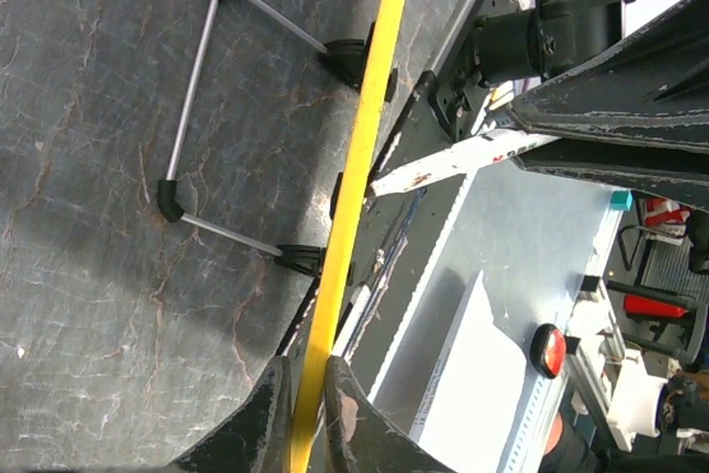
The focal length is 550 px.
Could you work out how far sideways the hand has to go to line up with the yellow strip near (387, 29)? (in centimetres) -> right 2.2
how far is the yellow strip near (387, 29) in front of gripper along the direction its pointing
(in centimetres) Leave out the unit. -> 6.7
